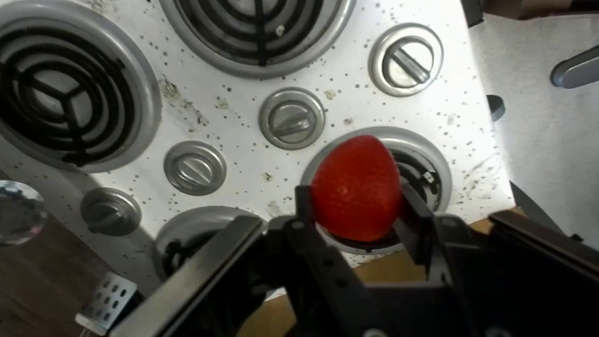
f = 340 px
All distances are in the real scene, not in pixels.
| range pixel x=24, y=186 to pixel x=17, y=282 | 9.4 centimeters |
| stove plate pixel | x=444, y=179 |
